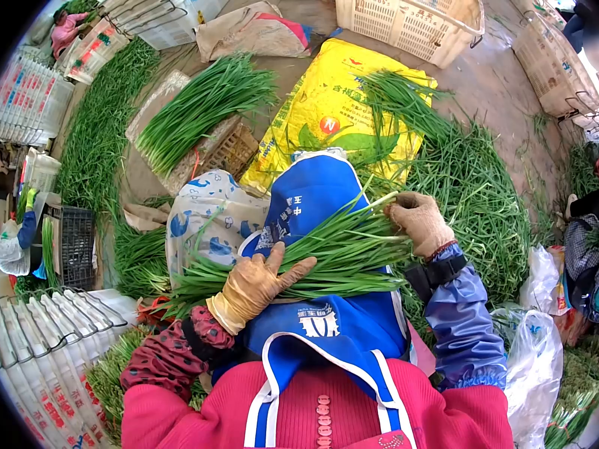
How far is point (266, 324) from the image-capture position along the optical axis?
1.014ft

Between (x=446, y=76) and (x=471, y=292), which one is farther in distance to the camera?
(x=446, y=76)

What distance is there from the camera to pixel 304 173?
0.41m

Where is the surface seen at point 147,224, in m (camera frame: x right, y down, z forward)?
(-0.643, -0.004, 0.818)

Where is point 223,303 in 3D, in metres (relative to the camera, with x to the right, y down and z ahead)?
(-0.110, 0.112, 0.305)

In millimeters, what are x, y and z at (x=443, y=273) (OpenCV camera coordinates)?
(211, 72, 287)

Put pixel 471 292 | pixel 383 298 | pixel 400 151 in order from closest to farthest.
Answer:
pixel 471 292 → pixel 383 298 → pixel 400 151

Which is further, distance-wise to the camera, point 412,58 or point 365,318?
point 412,58

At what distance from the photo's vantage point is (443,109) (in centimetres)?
76.6

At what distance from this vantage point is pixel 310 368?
0.20 m

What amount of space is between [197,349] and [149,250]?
737mm

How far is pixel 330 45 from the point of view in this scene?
795mm

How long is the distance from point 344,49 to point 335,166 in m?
0.81

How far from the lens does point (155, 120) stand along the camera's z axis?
0.52 m

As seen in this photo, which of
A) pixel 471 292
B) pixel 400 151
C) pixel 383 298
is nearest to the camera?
pixel 471 292

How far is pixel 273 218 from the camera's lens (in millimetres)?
524

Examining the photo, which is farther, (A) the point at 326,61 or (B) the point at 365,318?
(A) the point at 326,61

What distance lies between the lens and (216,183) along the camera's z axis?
55.8cm

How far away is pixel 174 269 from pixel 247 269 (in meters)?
0.17

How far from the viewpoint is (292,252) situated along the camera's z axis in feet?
1.17

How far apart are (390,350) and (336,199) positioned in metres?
0.25

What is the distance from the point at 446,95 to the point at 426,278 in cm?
94.7

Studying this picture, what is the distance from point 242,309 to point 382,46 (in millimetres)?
1220
